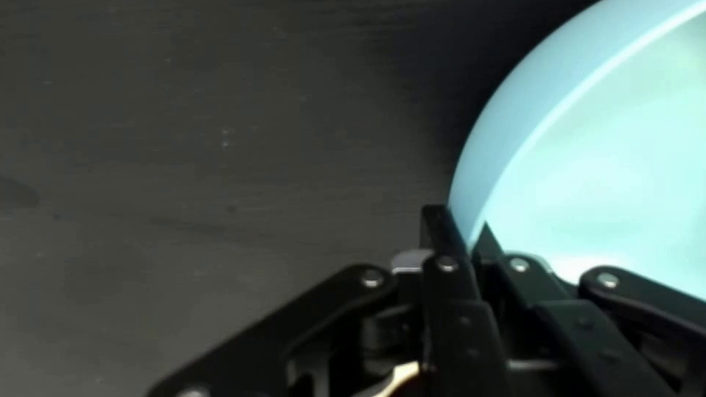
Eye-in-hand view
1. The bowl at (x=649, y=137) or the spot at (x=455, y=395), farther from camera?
the bowl at (x=649, y=137)
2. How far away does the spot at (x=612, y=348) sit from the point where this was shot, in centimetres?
9.2 cm
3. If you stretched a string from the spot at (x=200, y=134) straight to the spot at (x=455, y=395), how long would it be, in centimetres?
15.4 cm
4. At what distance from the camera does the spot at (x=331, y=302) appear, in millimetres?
112 mm
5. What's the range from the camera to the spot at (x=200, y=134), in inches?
8.0 in
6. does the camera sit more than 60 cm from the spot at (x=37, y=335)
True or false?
false
